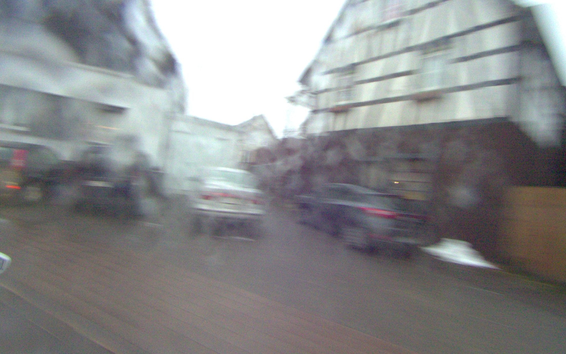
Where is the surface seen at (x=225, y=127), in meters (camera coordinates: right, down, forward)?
(-2.49, -2.34, 12.25)

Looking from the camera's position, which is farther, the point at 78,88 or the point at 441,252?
the point at 78,88

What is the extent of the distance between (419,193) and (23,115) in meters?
13.7

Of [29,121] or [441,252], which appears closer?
[441,252]

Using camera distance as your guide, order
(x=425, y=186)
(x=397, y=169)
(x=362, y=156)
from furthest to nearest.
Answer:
(x=362, y=156)
(x=397, y=169)
(x=425, y=186)

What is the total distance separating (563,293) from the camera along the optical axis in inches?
217

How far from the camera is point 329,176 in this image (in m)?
11.0

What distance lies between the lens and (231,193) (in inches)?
257

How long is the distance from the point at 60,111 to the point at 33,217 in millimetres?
5661

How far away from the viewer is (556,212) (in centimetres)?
601

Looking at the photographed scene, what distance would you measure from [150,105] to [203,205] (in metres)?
6.92

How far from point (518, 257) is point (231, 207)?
6455 millimetres

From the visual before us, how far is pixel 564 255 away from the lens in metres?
5.85

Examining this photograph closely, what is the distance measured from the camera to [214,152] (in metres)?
12.3

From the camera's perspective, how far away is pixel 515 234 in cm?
655

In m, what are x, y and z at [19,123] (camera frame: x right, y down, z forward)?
(-9.46, -2.10, 10.38)

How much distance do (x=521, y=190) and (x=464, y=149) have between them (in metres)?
1.55

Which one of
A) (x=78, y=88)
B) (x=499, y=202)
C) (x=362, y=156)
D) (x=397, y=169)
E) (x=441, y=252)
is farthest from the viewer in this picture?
(x=78, y=88)

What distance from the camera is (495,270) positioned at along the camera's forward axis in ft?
20.8

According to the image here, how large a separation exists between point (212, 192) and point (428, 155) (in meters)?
6.08

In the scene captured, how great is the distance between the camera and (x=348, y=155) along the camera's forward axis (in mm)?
10325

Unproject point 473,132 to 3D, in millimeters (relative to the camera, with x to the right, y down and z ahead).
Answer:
(4816, -1294, 7385)

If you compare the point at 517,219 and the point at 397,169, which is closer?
the point at 517,219
